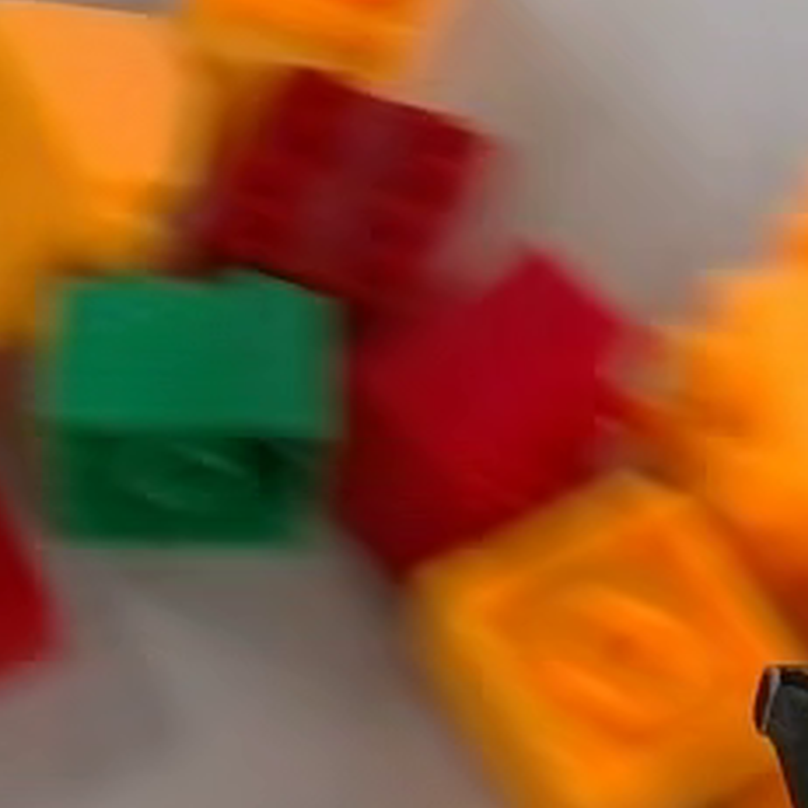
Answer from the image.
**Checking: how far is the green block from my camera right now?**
14.4 centimetres

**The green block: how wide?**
3.2 centimetres

